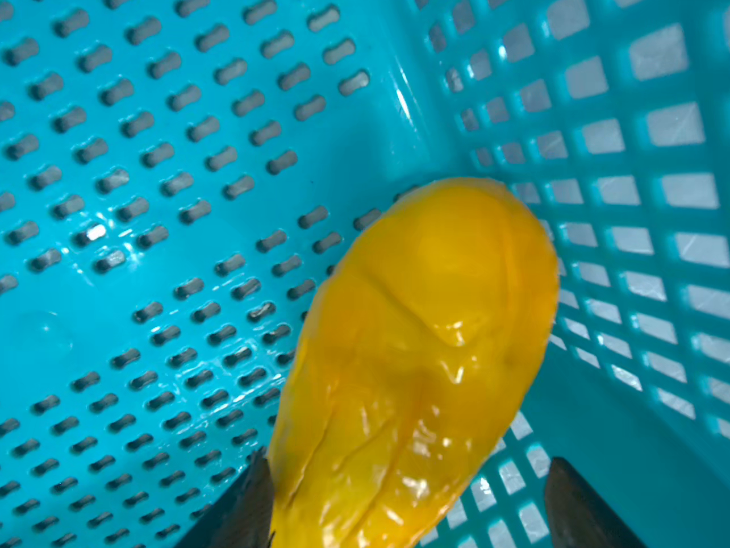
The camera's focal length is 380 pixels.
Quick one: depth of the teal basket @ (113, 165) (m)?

Estimated at 0.120 m.

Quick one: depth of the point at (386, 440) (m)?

Estimated at 0.087 m.

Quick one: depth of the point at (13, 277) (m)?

Estimated at 0.131 m.

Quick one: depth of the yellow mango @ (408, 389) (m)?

Estimated at 0.086 m.

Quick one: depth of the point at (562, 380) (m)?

Estimated at 0.125 m.

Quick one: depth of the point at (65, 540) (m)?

Estimated at 0.160 m.

